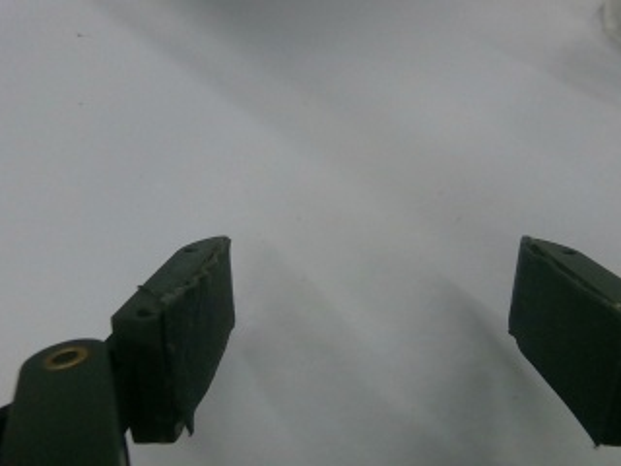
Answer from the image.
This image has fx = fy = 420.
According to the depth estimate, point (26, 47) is 6.9 inches from the camera.
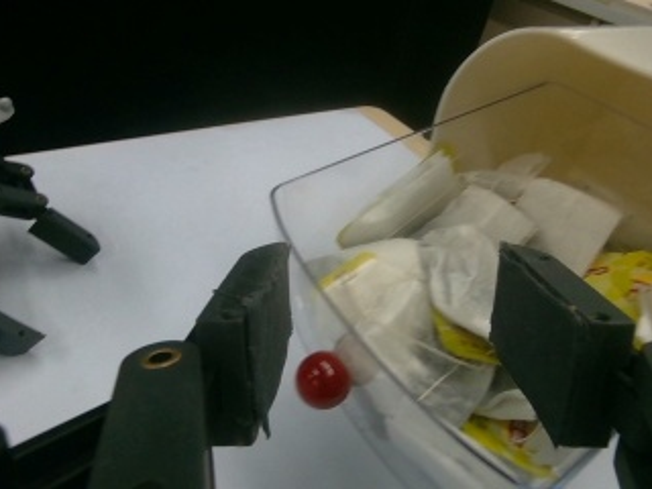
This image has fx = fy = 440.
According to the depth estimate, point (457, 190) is 7.5 inches from the camera.
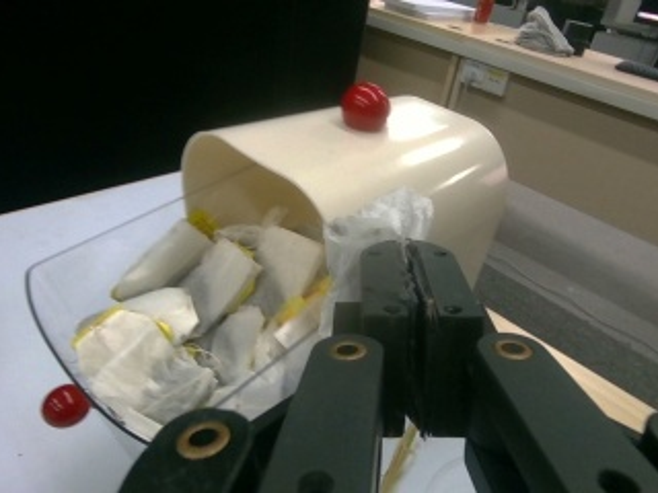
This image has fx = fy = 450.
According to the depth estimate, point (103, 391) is 7.6 inches from the camera.
